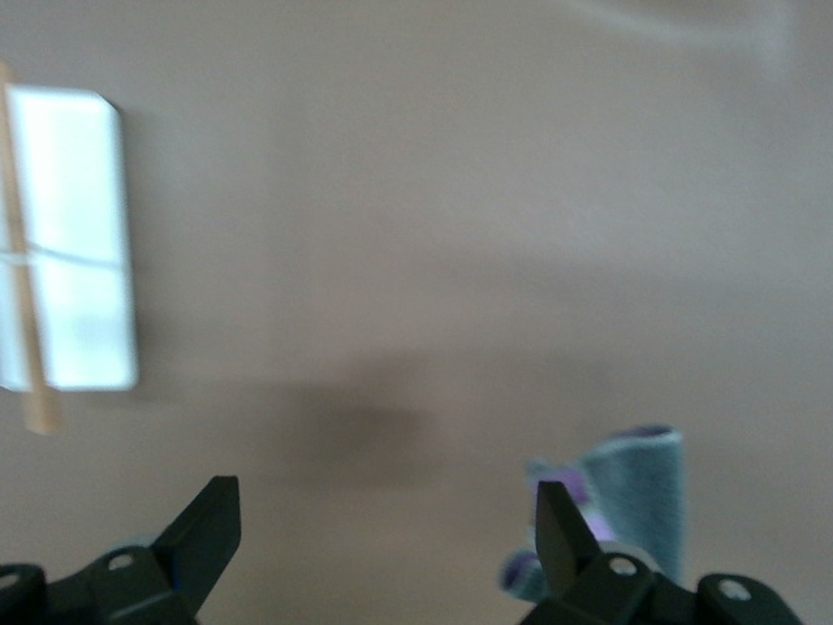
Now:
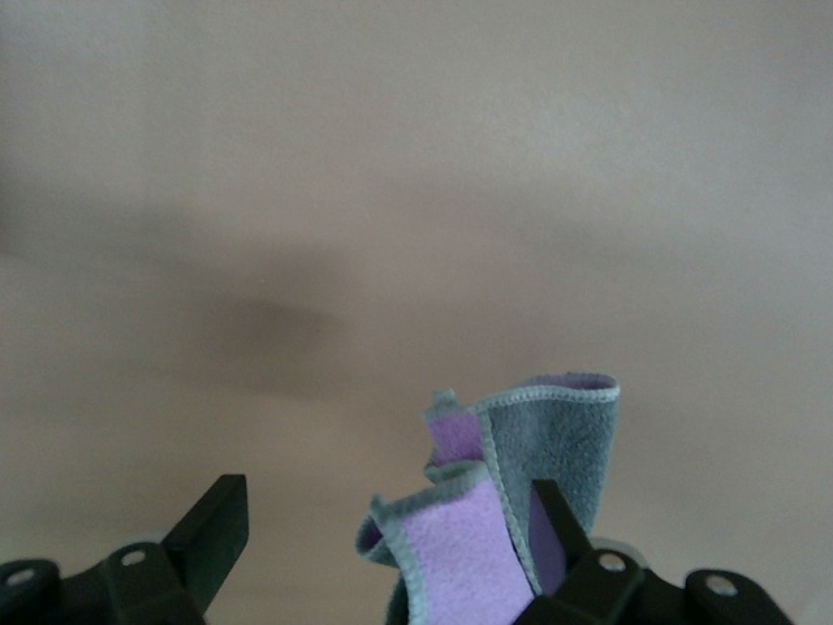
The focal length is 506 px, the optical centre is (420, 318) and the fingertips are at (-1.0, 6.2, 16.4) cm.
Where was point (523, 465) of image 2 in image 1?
[619, 501]
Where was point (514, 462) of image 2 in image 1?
[613, 500]
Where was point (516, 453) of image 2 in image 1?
[611, 493]
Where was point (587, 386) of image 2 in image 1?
[652, 433]
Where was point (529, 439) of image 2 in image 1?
[619, 481]
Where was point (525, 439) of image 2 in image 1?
[616, 481]
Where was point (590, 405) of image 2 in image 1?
[659, 449]
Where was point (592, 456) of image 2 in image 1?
[670, 487]
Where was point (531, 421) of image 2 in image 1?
[618, 466]
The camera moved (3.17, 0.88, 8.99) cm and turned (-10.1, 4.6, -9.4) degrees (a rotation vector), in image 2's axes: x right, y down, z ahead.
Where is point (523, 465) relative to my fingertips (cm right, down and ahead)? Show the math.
In image 1: (619, 501)
Lens distortion: small, but the parallax is too slight for a reliable depth
Depth by eye ≈ 19.4 cm
Right of the camera = (x - centre x) · depth / focal length = (523 - 420) · 19.4 / 506 = 3.9 cm
Down from the camera = (y - centre y) · depth / focal length = (465 - 318) · 19.4 / 506 = 5.6 cm
From the fingertips = (right, down, depth) - fingertips = (3.9, 5.6, 19.4) - (-1.0, 6.2, 16.4) = (4.9, -0.6, 3.0) cm
Between the fingers? no
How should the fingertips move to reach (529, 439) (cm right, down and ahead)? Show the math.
In image 1: (619, 481)
Lens distortion: small, but the parallax is too slight for a reliable depth
Depth by eye ≈ 19.4 cm
Right of the camera = (x - centre x) · depth / focal length = (529 - 420) · 19.4 / 506 = 4.2 cm
Down from the camera = (y - centre y) · depth / focal length = (439 - 318) · 19.4 / 506 = 4.6 cm
From the fingertips = (right, down, depth) - fingertips = (4.2, 4.6, 19.4) - (-1.0, 6.2, 16.4) = (5.2, -1.6, 3.0) cm
Between the fingers? no
